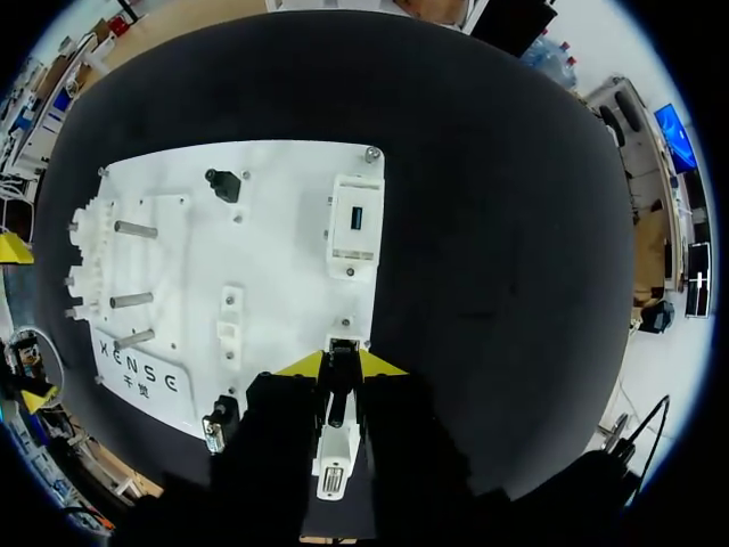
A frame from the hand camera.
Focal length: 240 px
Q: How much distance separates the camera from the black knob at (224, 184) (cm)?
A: 11.3 centimeters
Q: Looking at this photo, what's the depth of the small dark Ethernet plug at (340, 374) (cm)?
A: 9.7 centimeters
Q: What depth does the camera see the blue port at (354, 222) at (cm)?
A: 13.1 centimeters
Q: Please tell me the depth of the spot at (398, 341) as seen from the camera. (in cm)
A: 15.8 centimeters
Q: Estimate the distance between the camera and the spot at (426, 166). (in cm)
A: 16.0 centimeters
